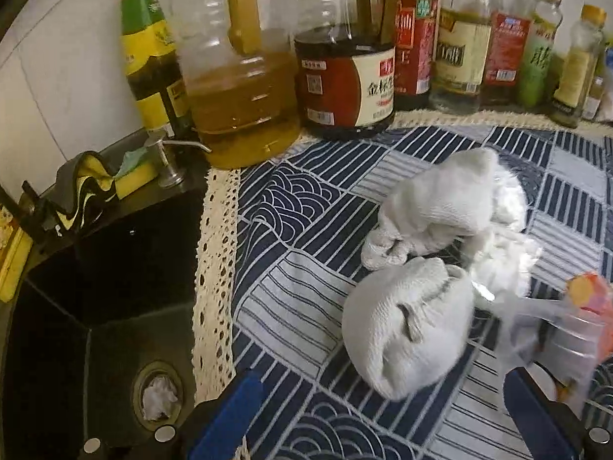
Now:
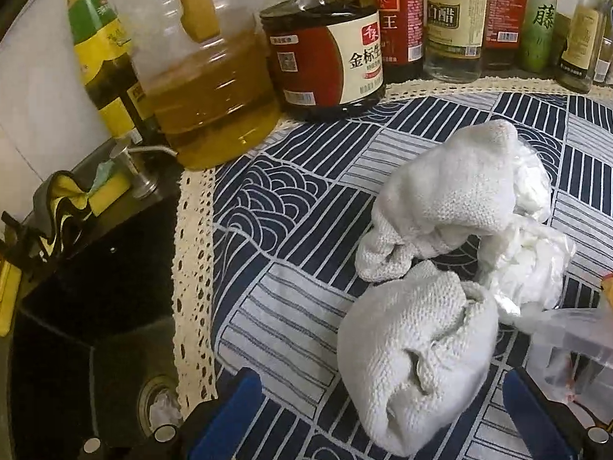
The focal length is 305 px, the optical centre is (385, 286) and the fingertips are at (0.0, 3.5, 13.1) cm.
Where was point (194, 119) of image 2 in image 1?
[228, 123]
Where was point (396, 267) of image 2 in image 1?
[395, 259]
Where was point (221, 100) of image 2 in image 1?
[253, 110]
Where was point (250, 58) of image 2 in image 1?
[282, 77]
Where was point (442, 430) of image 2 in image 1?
[425, 390]
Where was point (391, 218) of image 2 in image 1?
[393, 218]
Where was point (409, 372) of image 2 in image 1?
[402, 324]
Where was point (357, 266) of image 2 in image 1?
[363, 257]
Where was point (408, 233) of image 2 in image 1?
[405, 232]
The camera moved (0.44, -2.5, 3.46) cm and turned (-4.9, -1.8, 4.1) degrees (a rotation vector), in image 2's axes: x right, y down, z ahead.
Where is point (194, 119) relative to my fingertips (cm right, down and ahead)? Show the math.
Same point in image 1: (228, 123)
Lens distortion: too large to triangulate
Depth by eye ≈ 18.6 cm
Right of the camera ≈ -15.7 cm
Down from the camera ≈ -13.8 cm
From the fingertips = (right, down, depth) - fingertips = (-15.7, -13.8, 18.6) - (0.0, 3.5, 13.1) = (-15.7, -17.3, 5.5) cm
If I closed now, would that point be between the fingertips? no
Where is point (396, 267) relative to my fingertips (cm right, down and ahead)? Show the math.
Same point in image 1: (395, 259)
Lens distortion: small
Without the rotation = (395, 259) rotated by (4.9, 1.8, -4.1) degrees = (402, 231)
Shift in y = 231 - 267 = -36 px
Pixels from centre = 231 - 286 = -55 px
Depth = (focal length * move down - pixels from centre * move ahead) / shift = (305 * (-2.5) - (-55) * 3.46) / (-36) = (-762.5 - (-190.3)) / (-36) = -572.2 / (-36) = 15.9 cm
Right of the camera = (x - centre x) * depth / focal length = (396 - 385) * 15.9 / 305 = 0.6 cm
Down from the camera = (y - centre y) * depth / focal length = (267 - 286) * 15.9 / 305 = -1.0 cm
From the fingertips = (right, down, depth) - fingertips = (0.6, -1.0, 15.9) - (0.0, 3.5, 13.1) = (0.6, -4.5, 2.8) cm
If I closed now, would that point be between the fingertips? no
